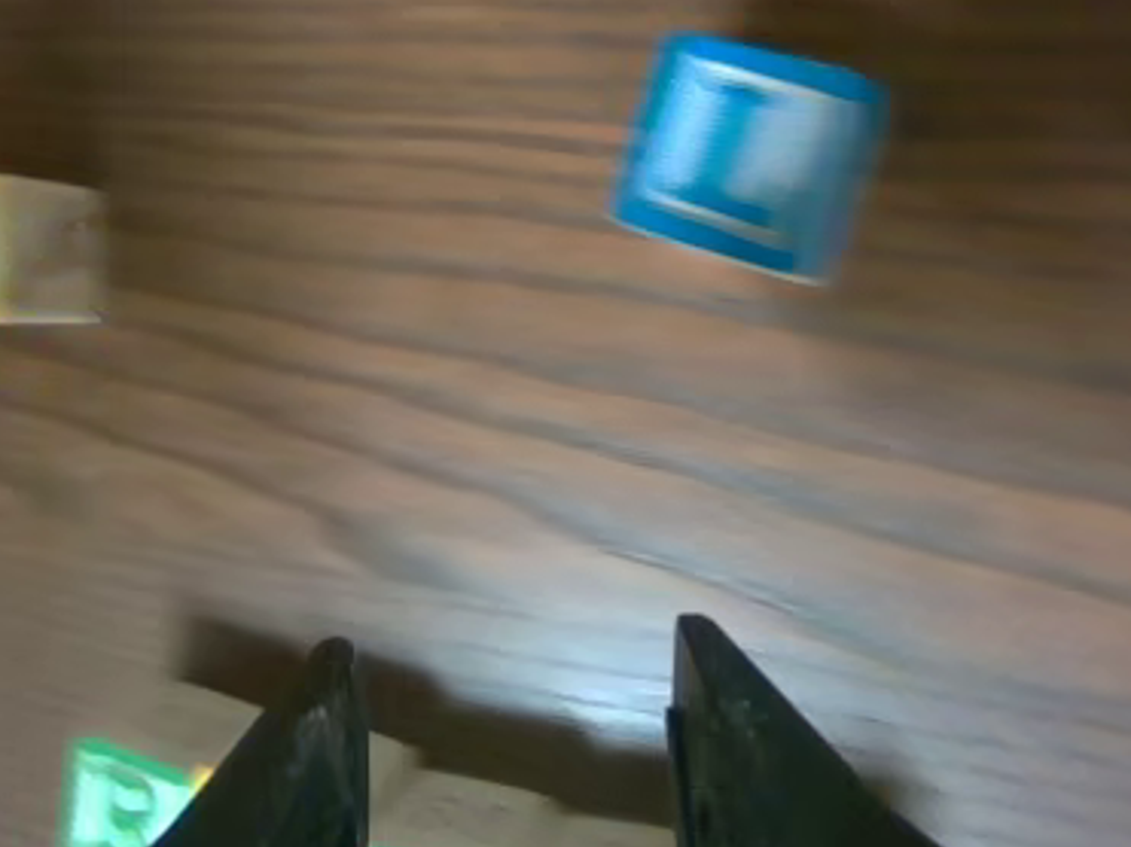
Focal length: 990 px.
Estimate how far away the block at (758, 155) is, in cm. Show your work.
True span ≈ 3.3 cm
Opposite edges: (641, 120), (860, 187)
Apparent span = √((860 − 641)² + (187 − 120)²) = 229 px
Distance = focal length × true span ÷ apparent span = 990 × 3.3 ÷ 229 = 14.3 cm
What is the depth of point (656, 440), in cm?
18.0
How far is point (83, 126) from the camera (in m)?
0.22
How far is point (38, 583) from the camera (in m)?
0.23
